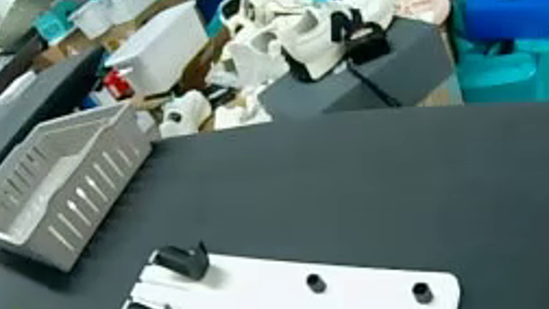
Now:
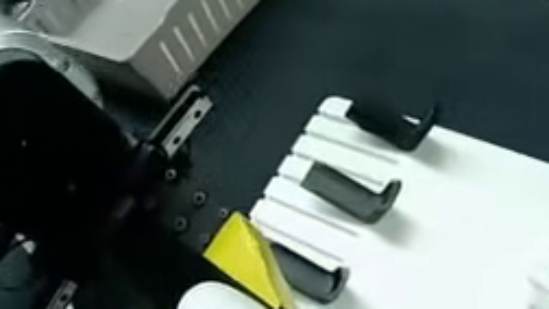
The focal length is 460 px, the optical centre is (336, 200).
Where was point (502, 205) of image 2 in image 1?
[259, 307]
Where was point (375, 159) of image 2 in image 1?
[178, 291]
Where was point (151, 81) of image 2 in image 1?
[48, 257]
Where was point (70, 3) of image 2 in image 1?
[9, 197]
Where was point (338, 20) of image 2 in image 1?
[176, 184]
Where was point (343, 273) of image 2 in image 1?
out of view
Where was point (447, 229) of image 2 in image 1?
out of view
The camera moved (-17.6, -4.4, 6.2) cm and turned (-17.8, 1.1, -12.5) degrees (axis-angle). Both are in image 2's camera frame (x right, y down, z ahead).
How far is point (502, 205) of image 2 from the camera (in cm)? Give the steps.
Same point in image 1: (259, 307)
Lens distortion: too large to triangulate
Estimated depth ≈ 28.3 cm
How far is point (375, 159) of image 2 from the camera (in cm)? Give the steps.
Same point in image 1: (178, 291)
Lens distortion: too large to triangulate
Estimated depth ≈ 32.2 cm
